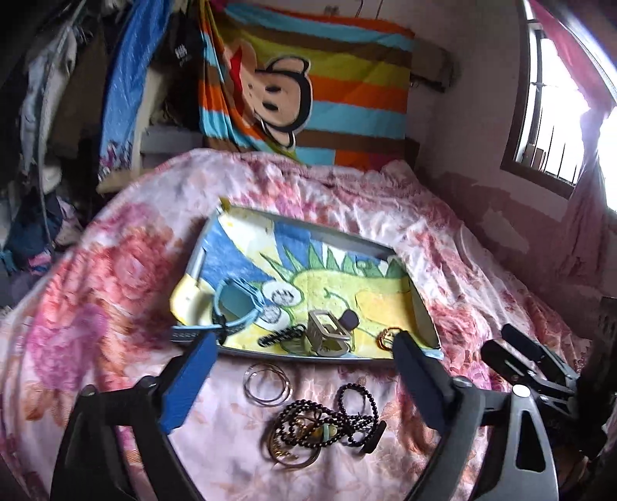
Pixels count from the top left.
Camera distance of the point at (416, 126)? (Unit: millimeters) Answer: around 1526 mm
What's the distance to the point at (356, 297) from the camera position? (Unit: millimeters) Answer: around 368 mm
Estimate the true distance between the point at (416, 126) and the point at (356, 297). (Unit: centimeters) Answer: around 186.2 cm
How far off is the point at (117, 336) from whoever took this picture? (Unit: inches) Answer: around 7.3 in
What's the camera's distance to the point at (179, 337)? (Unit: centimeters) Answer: around 18.0 cm
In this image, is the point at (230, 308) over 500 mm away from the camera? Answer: no
